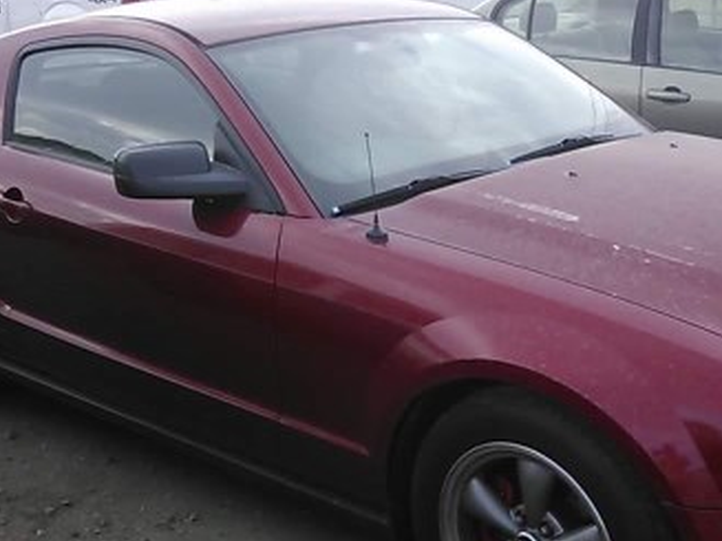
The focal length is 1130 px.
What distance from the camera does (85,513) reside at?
11.8 ft

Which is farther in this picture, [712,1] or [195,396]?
[712,1]

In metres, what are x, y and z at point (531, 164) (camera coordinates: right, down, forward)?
(0.48, -0.30, 3.20)

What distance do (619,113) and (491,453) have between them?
167cm

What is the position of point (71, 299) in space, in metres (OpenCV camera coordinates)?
(-0.89, 0.09, 3.59)

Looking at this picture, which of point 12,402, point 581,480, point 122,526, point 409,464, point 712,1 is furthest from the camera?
point 712,1

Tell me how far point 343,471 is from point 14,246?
150cm

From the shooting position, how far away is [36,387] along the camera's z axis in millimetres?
3900

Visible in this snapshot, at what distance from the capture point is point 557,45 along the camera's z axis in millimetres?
6279

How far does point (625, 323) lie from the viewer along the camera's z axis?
91.3 inches

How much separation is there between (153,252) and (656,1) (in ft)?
11.9

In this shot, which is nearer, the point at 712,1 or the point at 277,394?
the point at 277,394

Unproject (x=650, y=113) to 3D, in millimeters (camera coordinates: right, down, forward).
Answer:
(1493, -812, 5769)

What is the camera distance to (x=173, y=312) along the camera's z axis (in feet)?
10.6

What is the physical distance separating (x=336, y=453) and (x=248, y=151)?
2.73ft

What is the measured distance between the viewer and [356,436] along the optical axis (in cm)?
281

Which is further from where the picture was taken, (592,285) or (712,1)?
(712,1)

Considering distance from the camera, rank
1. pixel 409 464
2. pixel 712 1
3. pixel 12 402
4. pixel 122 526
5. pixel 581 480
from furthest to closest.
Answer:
pixel 712 1, pixel 12 402, pixel 122 526, pixel 409 464, pixel 581 480

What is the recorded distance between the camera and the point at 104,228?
3.39 meters

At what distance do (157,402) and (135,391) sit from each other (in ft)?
0.36

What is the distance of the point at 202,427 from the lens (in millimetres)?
3255

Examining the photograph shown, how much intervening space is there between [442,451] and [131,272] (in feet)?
3.91

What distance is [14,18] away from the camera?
446 inches
